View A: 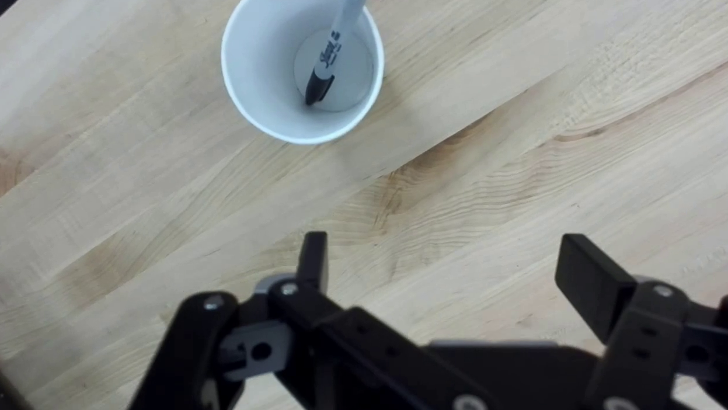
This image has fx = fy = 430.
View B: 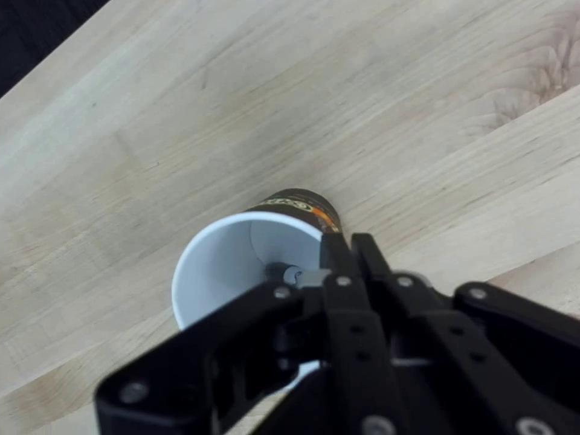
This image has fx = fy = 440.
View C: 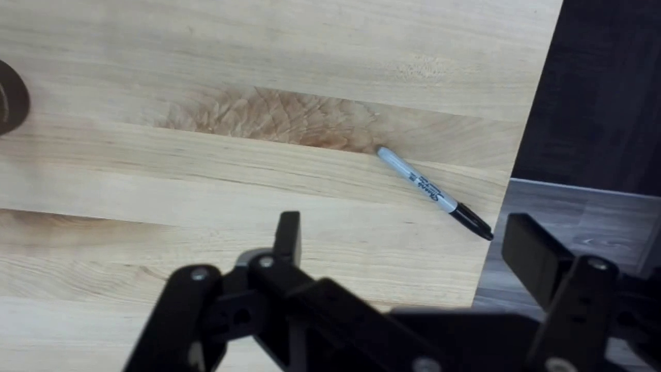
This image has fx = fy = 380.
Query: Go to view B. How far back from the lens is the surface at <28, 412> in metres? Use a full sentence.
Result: Measured from the camera, the surface at <28, 412> is 0.40 m away.
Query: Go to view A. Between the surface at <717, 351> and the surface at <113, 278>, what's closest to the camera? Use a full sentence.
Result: Of the surface at <113, 278> and the surface at <717, 351>, the one nearer the lens is the surface at <717, 351>.
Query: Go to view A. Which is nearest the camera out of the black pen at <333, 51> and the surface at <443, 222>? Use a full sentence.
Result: Depth-wise, of the black pen at <333, 51> and the surface at <443, 222>, the nearer is the black pen at <333, 51>.
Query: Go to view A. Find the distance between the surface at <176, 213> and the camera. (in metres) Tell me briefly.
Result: The camera depth at the surface at <176, 213> is 0.38 m.
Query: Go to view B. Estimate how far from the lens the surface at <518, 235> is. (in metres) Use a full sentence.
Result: From where the picture was taken, the surface at <518, 235> is about 0.28 m away.
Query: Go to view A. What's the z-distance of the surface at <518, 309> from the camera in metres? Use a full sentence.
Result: From the lens, the surface at <518, 309> is about 0.37 m away.
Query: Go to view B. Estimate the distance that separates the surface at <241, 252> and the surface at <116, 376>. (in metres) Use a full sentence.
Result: The vector from the surface at <241, 252> to the surface at <116, 376> has a length of 0.19 m.
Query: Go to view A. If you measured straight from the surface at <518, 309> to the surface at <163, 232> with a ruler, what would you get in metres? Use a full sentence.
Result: The distance from the surface at <518, 309> to the surface at <163, 232> is 0.32 m.
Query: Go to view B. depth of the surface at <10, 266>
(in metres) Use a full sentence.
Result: The range from the camera to the surface at <10, 266> is 0.35 m.
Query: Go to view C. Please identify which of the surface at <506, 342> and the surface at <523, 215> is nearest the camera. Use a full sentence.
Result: Comparing how far the surface at <506, 342> and the surface at <523, 215> are from the camera, the nearer is the surface at <506, 342>.
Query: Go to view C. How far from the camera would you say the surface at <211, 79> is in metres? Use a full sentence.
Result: The range from the camera to the surface at <211, 79> is 0.29 m.
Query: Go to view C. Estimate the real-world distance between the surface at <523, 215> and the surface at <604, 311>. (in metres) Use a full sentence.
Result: The real-world distance between the surface at <523, 215> and the surface at <604, 311> is approximately 0.07 m.
